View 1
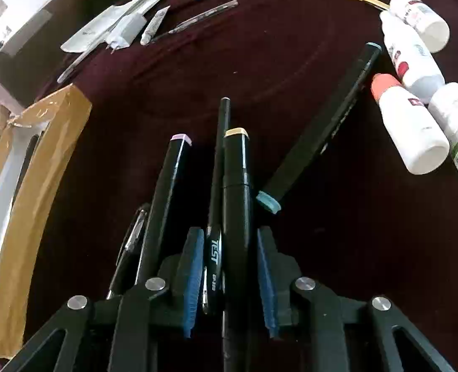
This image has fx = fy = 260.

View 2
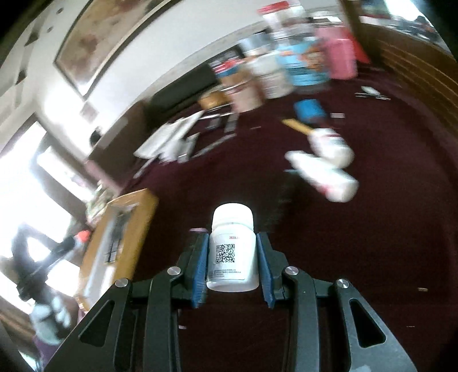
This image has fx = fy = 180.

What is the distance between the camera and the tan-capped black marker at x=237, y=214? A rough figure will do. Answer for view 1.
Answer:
The depth at the tan-capped black marker at x=237, y=214 is 119 millimetres.
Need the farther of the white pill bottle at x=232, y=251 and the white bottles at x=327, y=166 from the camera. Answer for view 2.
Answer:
Between the white pill bottle at x=232, y=251 and the white bottles at x=327, y=166, the more distant from the lens is the white bottles.
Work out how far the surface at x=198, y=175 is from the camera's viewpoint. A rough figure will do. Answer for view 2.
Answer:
The camera sees the surface at x=198, y=175 at a depth of 349 millimetres.
